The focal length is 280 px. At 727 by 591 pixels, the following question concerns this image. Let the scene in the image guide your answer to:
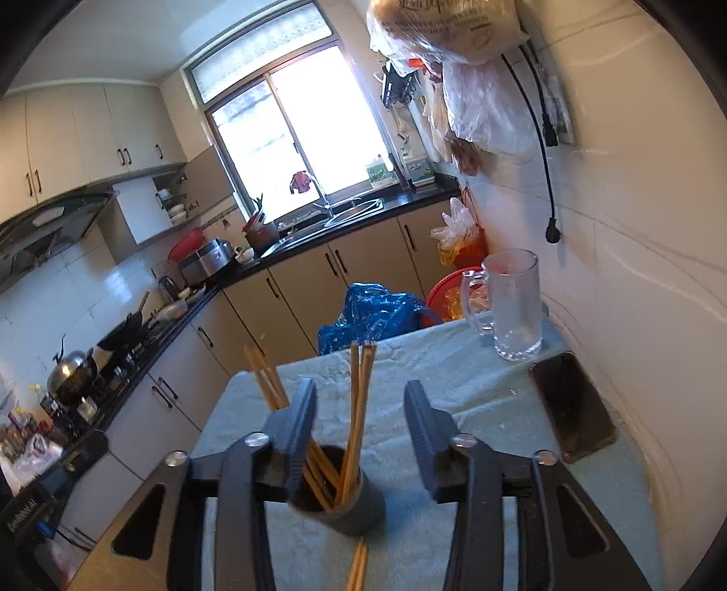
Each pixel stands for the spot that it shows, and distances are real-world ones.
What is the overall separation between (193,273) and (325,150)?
118.0 cm

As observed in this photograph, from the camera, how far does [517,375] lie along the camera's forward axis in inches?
13.69

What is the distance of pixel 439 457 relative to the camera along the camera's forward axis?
7.1 cm

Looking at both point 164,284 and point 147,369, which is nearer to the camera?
point 147,369

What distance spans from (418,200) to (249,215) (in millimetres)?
1294

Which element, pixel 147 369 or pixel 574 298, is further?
pixel 147 369

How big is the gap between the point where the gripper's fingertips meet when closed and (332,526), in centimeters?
20.6

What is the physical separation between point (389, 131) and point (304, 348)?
1490mm

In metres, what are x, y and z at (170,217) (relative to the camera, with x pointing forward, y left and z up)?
(1.521, 1.296, 0.667)

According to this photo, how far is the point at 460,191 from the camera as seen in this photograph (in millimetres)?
1160

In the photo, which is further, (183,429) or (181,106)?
(181,106)

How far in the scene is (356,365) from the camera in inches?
7.28

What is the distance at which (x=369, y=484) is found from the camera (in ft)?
0.797

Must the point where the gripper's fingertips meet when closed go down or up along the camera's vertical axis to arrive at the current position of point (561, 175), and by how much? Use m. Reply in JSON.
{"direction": "up", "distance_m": 0.291}

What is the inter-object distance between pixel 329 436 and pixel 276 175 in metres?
1.899

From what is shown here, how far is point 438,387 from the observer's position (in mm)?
397

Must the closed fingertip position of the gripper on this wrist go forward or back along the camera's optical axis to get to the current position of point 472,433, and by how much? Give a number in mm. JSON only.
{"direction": "forward", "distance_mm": 179}

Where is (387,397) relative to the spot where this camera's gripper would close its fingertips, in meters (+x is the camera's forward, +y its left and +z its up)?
(0.291, -0.044, -0.093)

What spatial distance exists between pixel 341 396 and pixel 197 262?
1398mm

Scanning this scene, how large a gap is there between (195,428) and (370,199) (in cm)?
163.7

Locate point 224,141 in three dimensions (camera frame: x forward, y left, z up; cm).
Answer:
(163.7, 101.3, 130.6)

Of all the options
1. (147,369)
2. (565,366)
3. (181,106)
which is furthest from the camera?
(181,106)

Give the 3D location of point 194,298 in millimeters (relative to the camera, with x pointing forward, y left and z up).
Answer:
(1361, 908, 90)

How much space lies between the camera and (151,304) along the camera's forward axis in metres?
1.448

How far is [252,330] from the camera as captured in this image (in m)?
1.679

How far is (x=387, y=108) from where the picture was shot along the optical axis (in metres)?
1.386

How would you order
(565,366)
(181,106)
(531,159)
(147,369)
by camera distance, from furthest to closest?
(181,106), (147,369), (531,159), (565,366)
